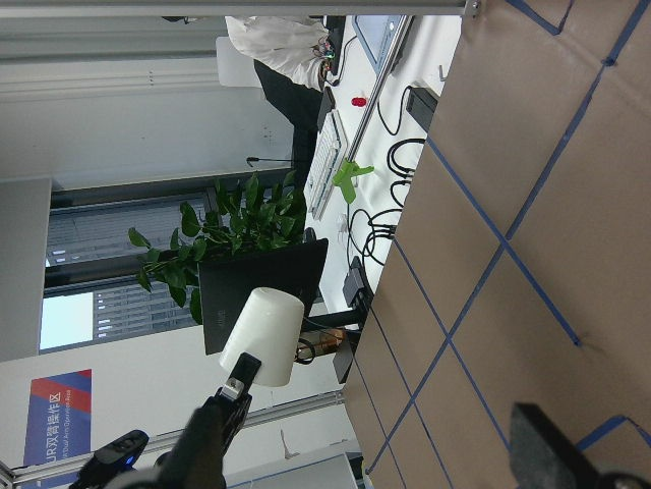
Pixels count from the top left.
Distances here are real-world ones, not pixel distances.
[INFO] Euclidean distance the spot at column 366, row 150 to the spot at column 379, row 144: 7.9 centimeters
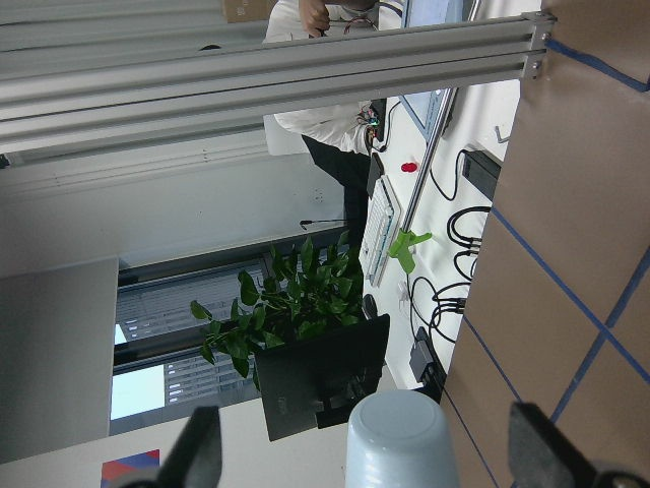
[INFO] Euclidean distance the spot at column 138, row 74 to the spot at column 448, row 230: 56.7 centimeters
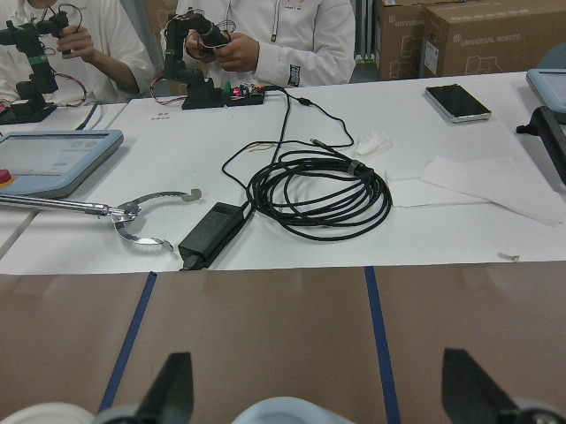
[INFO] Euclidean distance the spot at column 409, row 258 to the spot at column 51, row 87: 94.1 centimeters
